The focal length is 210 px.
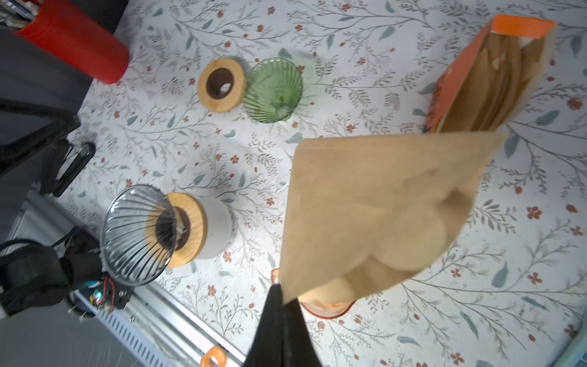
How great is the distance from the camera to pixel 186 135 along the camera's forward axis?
0.431 m

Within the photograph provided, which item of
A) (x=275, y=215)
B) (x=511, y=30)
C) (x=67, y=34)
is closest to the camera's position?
(x=511, y=30)

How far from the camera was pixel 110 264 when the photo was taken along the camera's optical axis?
9.77 inches

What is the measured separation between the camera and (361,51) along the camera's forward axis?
0.361 metres

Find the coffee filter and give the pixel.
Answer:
[381,206]

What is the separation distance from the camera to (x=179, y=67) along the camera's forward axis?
45.7 centimetres

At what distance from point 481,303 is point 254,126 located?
426mm

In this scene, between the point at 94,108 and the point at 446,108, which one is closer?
the point at 446,108

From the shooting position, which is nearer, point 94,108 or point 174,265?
point 174,265

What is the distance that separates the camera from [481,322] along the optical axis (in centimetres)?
27.5

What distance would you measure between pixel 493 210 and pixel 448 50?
0.238 meters

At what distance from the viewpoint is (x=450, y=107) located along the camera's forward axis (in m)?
0.246

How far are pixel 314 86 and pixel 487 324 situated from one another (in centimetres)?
41.5

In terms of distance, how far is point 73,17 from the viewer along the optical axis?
0.394 m

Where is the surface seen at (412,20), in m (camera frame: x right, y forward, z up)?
(0.218, 0.346, 0.249)

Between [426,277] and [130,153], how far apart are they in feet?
1.980

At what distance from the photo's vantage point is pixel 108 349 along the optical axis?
411 millimetres

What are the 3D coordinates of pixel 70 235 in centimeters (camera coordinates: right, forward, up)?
(-43.9, 42.3, -10.9)
